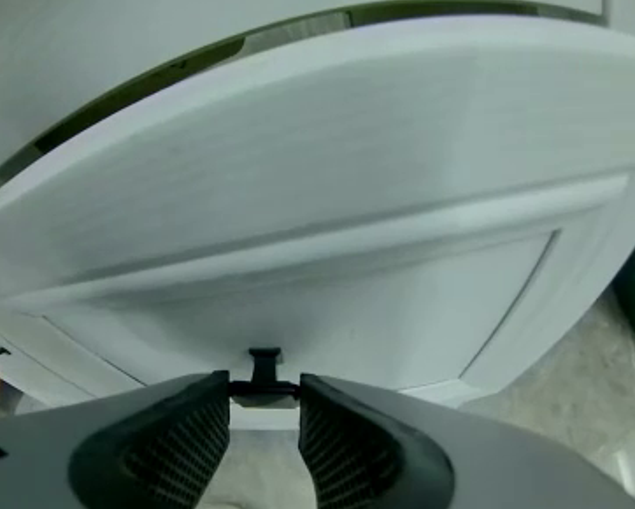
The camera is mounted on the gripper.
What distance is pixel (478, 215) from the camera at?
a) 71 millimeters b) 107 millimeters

a

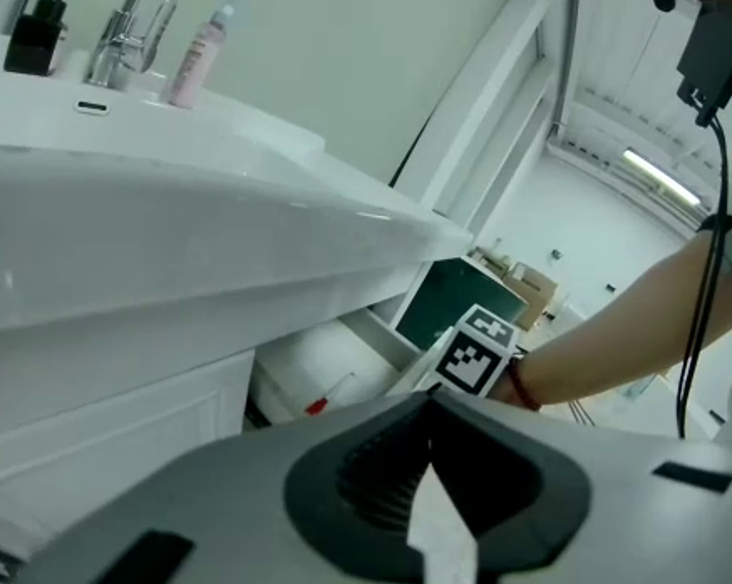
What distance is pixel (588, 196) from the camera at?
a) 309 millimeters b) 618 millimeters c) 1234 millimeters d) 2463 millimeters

d

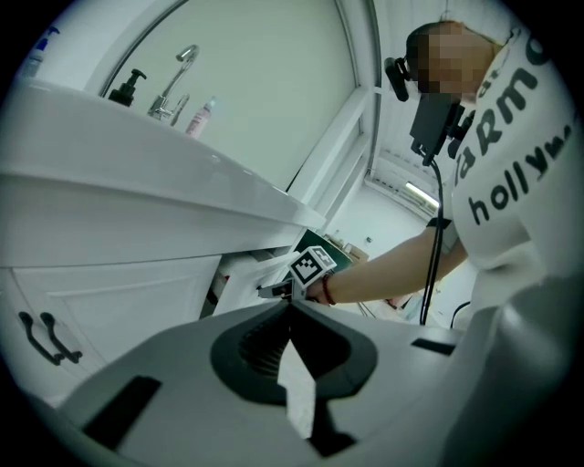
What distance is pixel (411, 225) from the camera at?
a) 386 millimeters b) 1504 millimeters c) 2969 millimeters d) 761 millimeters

c

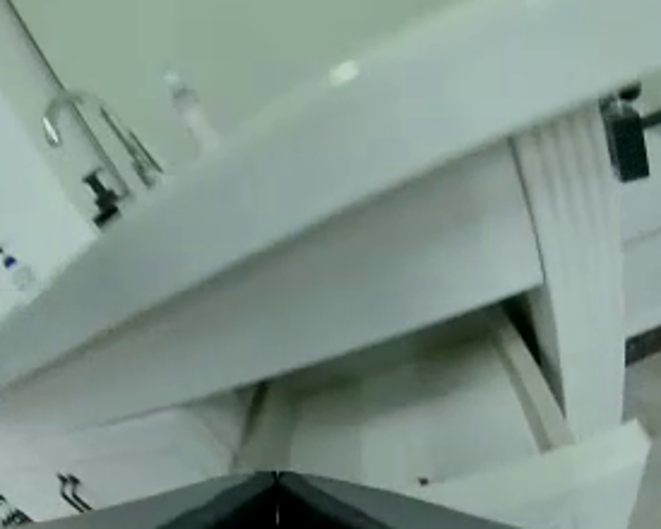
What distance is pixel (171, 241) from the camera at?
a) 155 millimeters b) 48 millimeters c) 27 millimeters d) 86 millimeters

a

